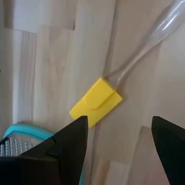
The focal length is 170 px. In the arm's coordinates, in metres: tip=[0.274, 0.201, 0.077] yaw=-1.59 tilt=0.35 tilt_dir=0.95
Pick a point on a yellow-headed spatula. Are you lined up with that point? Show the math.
Yellow-headed spatula: at (96, 101)
Going straight down, the gripper lands at: (134, 102)
Error right in the image ≈ -0.038 m
Error up in the image ≈ 0.001 m
Image right, in the arm's axes = (cos(yaw), sin(yaw)) = (cos(-1.59), sin(-1.59)) = (-0.019, -1.000)
Image up, in the arm's axes = (-sin(yaw), cos(yaw)) = (1.000, -0.019)
Move = error right · image right + error up · image up = -0.038 · (-0.019, -1.000) + 0.001 · (1.000, -0.019) = (0.002, 0.038) m
Goal = tip + move = (0.274, 0.201) + (0.002, 0.038) = (0.276, 0.239) m
Length of the move = √(0.002² + 0.038²) = 0.038 m
Lined up (within 0.02 m)? 0.038 ≥ 0.02, so no
